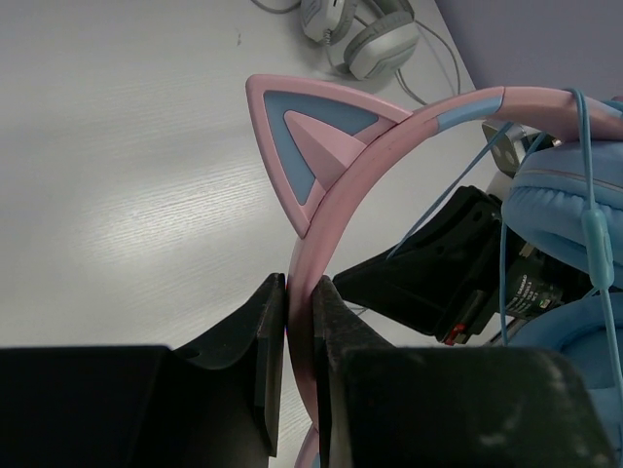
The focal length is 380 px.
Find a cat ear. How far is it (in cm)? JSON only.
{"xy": [312, 126], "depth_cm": 11.7}
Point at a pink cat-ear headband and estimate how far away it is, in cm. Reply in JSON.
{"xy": [329, 138], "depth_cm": 11.8}
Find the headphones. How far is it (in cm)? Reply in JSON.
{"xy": [384, 46], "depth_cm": 48.8}
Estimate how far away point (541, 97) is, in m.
0.123
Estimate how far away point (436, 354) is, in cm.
3.4
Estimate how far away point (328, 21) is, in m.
0.470
